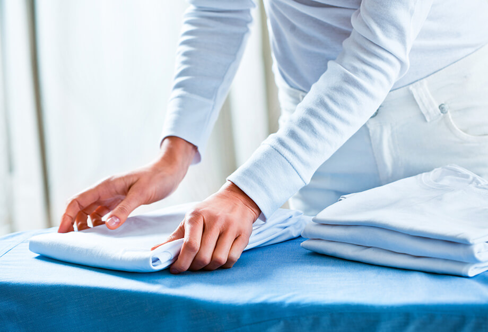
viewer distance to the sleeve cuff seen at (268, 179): 70.0cm
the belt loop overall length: 5.1cm
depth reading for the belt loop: 79.4cm
